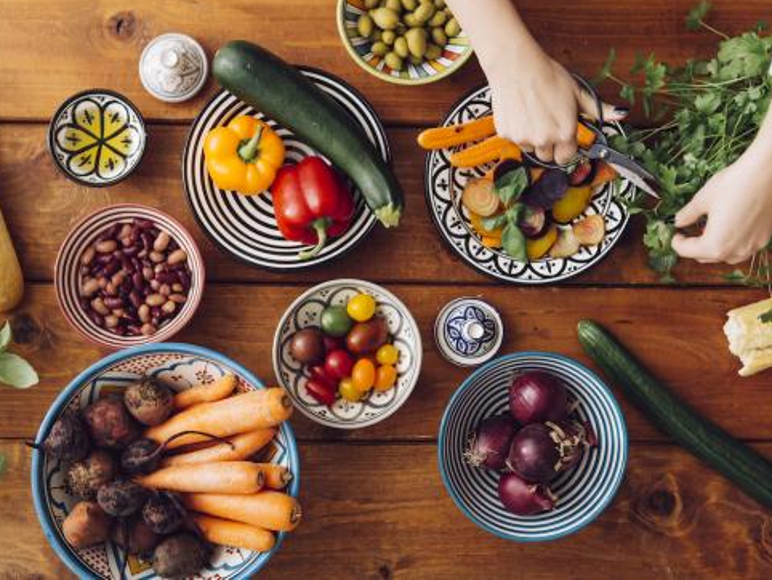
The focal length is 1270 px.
1. how wide is the bowl of red onions at (532,446), more than 8cm? (yes/no)
Yes.
2. please estimate depth for the bowl of red onions at (532,446)
~120cm.
3. For a two-finger grasp, how wide is the blue striped bowl at (567,486)?
~18cm.
4. will need to grip the black and white striped bowl at (257,212), how wide is it
~20cm.
5. Check whether the width of the bowl of tomatoes at (348,353) is under 40cm. (yes/no)
Yes.
6. How broad is the bowl of beans at (128,276)?
~14cm.
